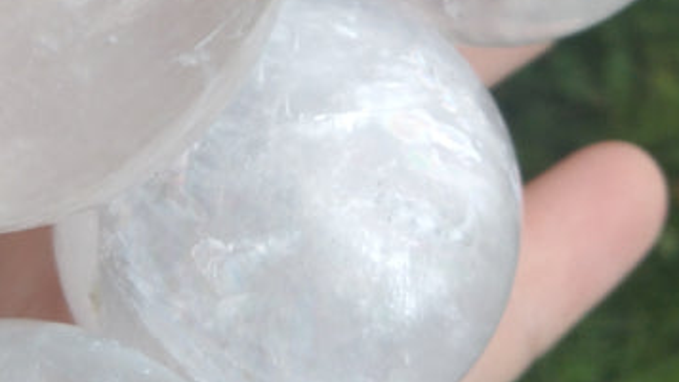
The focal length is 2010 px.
> What's the z-distance of the white crystal sphere near (319, 233) from the camera?
0.195 meters.
> What distance is pixel (205, 186) from the camera at?
0.198 meters.
> Report the depth value at pixel (191, 16).
0.173 meters.
> Length of the straight line joining pixel (191, 16) and the white crystal sphere near (319, 233)?
0.033 meters.
> What distance is pixel (275, 321) from the camera at?
0.195 meters.
> Compute the depth of pixel (245, 125) in camera coordinates.
0.200 meters.
